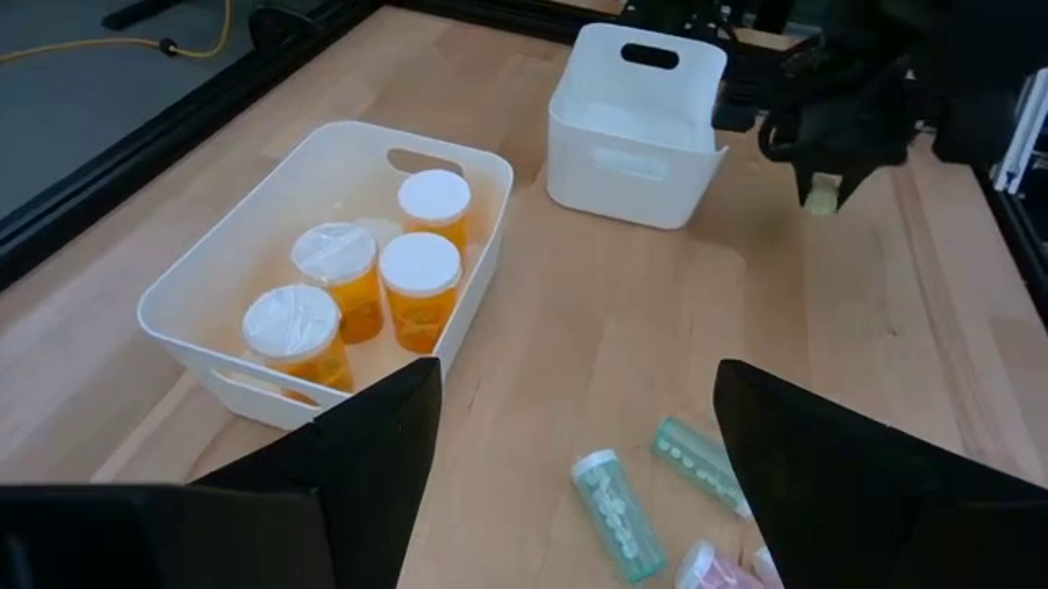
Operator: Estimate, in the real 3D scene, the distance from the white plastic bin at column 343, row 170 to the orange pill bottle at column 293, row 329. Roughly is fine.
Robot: 159mm
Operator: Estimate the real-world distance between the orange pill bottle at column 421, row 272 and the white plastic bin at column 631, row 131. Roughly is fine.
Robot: 338mm
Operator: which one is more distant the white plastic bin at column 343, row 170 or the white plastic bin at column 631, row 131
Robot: the white plastic bin at column 631, row 131
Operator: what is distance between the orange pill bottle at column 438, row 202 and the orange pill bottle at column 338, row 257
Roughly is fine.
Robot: 72mm
